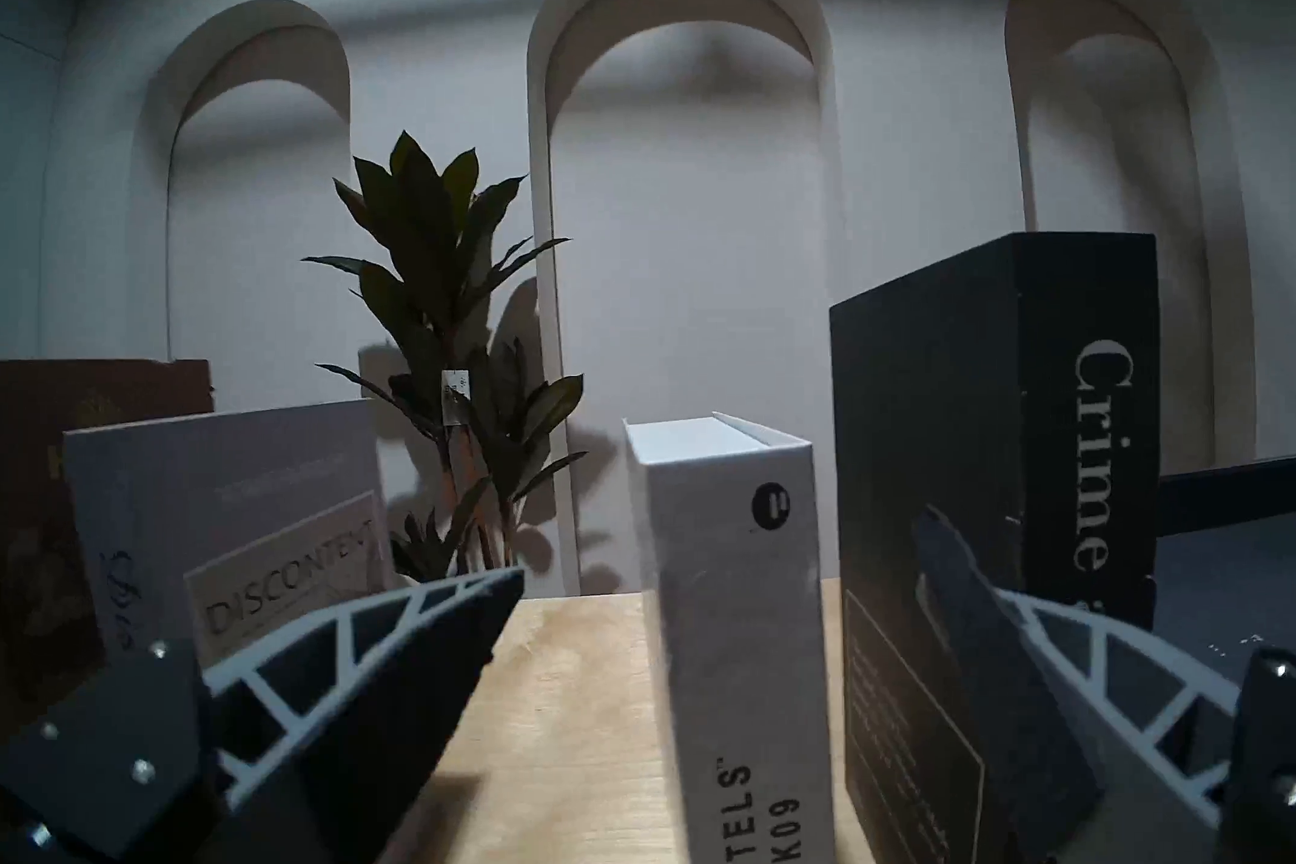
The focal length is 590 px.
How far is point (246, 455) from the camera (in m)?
0.193
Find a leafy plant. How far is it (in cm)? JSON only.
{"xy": [432, 219], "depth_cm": 117.8}
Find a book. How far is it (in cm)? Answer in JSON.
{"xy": [723, 496], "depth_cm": 15.4}
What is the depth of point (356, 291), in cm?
159.0
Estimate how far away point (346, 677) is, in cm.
6.8
